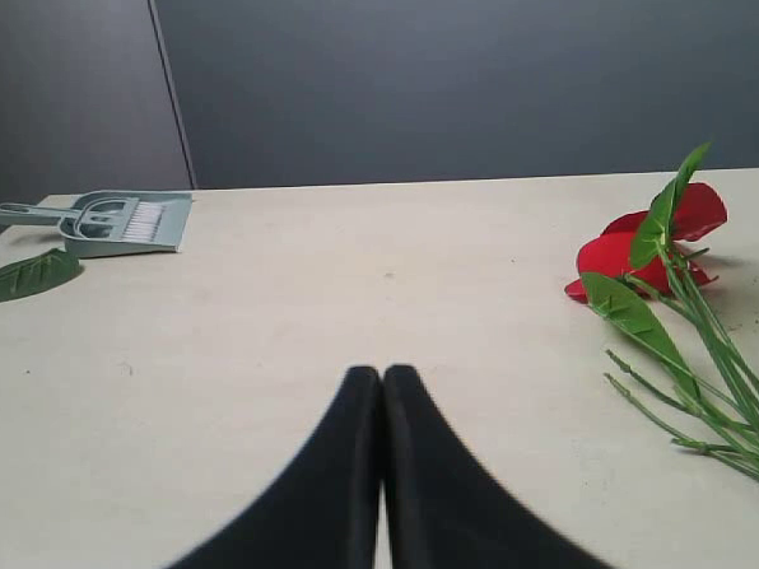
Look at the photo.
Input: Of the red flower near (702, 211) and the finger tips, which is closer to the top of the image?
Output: The red flower near (702, 211)
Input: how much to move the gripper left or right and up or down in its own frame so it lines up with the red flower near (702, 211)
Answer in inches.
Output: Right 9.6 inches, down 2.7 inches
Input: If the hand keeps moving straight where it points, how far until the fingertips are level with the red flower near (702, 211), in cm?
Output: 35.0 centimetres
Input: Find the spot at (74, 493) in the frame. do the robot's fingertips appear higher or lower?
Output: Higher
